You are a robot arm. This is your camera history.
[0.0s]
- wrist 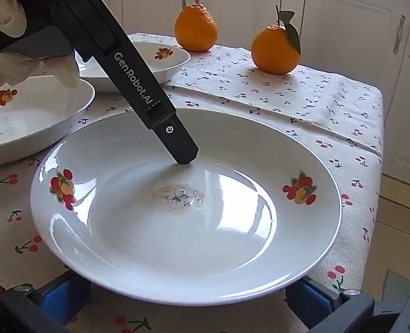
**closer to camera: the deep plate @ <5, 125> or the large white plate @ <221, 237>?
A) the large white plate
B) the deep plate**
A)

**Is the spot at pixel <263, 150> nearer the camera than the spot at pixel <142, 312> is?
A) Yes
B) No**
B)

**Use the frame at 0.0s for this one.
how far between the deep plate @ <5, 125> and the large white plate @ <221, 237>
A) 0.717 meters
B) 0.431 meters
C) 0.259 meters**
C)

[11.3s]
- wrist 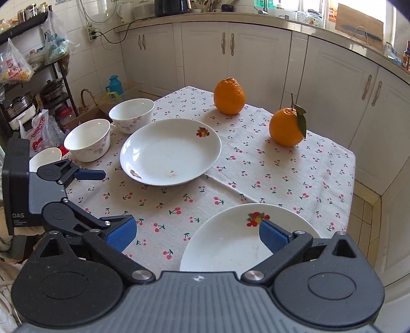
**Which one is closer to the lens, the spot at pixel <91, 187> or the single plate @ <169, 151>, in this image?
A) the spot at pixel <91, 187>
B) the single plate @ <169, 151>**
A)

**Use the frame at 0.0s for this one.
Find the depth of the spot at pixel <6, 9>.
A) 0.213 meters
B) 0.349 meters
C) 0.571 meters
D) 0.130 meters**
D)

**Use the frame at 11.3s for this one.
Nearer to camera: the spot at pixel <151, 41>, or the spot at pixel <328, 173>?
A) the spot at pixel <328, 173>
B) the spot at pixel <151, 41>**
A)

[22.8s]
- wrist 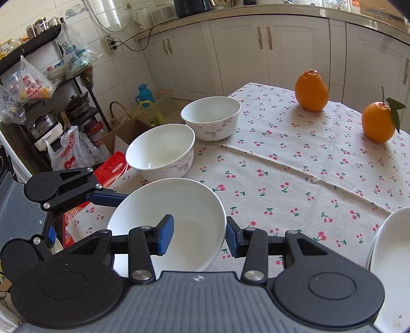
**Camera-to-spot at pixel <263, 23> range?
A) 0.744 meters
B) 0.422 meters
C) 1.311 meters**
A)

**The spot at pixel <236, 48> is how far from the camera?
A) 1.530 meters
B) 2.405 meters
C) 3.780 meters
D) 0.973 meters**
D)

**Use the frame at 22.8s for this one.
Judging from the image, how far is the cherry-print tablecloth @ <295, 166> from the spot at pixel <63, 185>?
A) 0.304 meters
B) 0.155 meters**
A)

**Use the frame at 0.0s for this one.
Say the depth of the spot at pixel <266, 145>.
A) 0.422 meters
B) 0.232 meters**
B)

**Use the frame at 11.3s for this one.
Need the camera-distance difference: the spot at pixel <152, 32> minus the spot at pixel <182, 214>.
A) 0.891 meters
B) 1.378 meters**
A)

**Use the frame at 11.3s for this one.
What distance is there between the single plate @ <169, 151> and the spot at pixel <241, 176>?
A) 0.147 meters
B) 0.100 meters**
A)

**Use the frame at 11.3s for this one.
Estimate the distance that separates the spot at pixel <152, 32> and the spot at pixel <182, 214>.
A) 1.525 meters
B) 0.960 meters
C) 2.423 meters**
A)

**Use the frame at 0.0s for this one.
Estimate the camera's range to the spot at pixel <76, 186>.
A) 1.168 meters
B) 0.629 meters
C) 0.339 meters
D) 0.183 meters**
D)

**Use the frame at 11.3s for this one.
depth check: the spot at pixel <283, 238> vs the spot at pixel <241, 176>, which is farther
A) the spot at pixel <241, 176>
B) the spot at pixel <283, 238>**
A)

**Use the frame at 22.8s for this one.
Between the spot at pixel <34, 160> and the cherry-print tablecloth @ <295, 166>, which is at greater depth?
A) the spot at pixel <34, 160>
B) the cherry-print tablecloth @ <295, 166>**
A)

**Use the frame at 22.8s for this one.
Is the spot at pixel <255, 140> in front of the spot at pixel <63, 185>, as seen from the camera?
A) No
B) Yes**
A)

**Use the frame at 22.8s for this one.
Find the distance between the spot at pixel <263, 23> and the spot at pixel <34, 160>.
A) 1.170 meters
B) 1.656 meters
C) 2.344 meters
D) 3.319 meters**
B)

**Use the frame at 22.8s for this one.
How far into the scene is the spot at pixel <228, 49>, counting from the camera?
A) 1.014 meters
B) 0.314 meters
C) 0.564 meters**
A)

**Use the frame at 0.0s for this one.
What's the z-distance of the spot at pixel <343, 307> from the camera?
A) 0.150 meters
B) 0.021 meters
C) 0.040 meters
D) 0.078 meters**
D)

